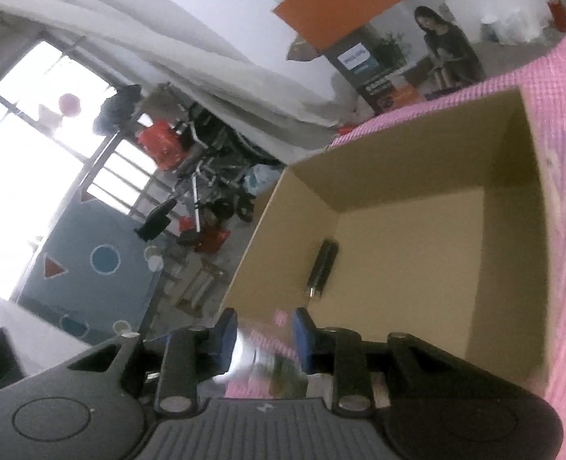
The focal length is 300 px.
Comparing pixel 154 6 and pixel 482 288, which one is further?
pixel 154 6

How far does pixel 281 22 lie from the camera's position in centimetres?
127.9

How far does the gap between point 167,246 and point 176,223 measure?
20.1cm

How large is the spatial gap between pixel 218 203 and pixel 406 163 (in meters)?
1.690

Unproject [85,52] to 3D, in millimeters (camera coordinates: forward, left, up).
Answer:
(1945, 1704, 1601)

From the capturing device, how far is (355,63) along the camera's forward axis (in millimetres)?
852

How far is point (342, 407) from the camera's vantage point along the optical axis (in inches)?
2.08

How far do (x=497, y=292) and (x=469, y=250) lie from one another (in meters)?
0.054

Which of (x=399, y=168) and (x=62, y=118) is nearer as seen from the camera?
(x=399, y=168)

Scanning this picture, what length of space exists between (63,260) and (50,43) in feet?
6.690

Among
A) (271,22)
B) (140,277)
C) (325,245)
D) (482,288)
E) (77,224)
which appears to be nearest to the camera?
(482,288)

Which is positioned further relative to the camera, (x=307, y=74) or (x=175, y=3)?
(x=307, y=74)

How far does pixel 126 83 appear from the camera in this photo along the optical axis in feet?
7.279

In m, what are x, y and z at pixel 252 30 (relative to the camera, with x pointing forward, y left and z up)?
(1.152, 0.120, 0.893)

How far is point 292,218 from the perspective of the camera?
0.394 meters

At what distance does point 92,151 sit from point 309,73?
1.792 meters

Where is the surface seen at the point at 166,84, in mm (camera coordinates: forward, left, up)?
(1913, 823, 1060)

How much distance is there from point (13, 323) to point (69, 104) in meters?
1.478

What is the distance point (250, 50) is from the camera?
112.1 cm

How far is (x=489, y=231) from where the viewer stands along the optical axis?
250mm

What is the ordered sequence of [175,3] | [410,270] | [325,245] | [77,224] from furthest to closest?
[77,224]
[175,3]
[325,245]
[410,270]

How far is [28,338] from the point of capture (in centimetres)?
73.1

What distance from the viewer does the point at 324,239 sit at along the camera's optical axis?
419 mm
